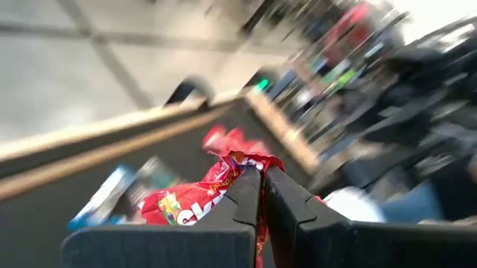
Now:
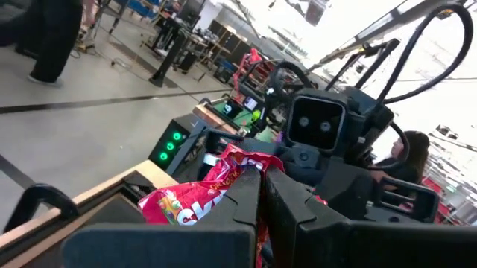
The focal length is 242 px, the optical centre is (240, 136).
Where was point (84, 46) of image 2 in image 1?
out of view
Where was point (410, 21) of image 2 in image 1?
out of view
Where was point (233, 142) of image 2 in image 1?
moved
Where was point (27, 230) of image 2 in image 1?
[182, 110]
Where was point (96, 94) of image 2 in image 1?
[191, 38]
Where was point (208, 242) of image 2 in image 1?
on the gripper
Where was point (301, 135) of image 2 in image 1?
moved
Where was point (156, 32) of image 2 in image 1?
out of view
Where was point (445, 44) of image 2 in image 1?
out of view
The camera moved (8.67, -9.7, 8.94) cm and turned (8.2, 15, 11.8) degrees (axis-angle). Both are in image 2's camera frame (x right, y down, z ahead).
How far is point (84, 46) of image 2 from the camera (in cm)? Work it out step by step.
Same point in image 1: out of view, so can't triangulate
Depth by eye ~ 355.2 cm
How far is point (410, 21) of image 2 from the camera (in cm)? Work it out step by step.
Same point in image 1: out of view, so can't triangulate
Depth by eye ~ 230.6 cm
